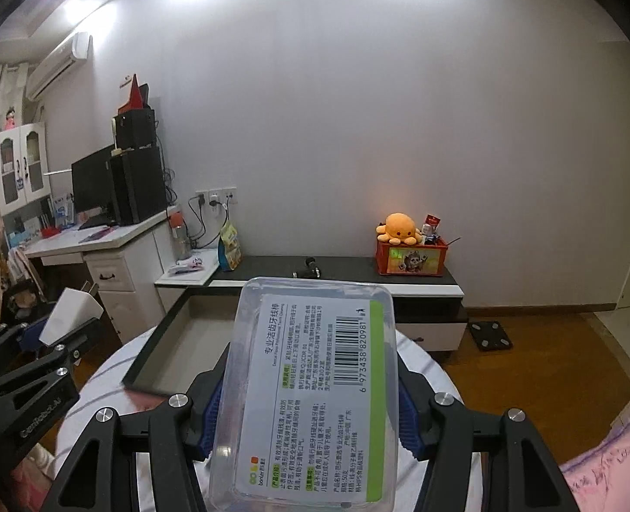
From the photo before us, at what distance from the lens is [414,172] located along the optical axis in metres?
1.23

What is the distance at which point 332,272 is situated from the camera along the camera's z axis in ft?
4.10

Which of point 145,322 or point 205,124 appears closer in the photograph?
point 145,322

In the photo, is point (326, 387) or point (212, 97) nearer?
point (326, 387)

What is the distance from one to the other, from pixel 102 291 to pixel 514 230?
2280mm

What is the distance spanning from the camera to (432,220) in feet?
4.20

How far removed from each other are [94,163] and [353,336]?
179.5 centimetres

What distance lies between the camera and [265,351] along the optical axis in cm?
8.1

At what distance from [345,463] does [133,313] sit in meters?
1.35

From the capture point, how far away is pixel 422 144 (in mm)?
1162

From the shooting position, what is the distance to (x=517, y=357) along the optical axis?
1116 mm

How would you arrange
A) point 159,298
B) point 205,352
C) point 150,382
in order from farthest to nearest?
point 159,298 > point 205,352 > point 150,382

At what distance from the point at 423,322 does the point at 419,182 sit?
2.230ft

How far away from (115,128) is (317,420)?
4.791 feet

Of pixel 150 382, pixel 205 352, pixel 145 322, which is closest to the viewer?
pixel 150 382

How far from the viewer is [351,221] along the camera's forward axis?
1.36 m

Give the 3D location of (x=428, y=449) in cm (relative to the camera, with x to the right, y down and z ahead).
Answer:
(3.2, 5.3, 5.5)

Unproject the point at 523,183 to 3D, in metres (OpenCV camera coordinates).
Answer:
(1.189, -0.448, 1.153)

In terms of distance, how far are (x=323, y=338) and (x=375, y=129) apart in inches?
50.46

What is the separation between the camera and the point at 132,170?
1.01 meters

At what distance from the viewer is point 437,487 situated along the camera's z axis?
1.46 inches

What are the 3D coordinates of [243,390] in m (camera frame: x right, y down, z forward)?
(-0.022, 0.041, 0.073)

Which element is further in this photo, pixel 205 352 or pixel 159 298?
pixel 159 298
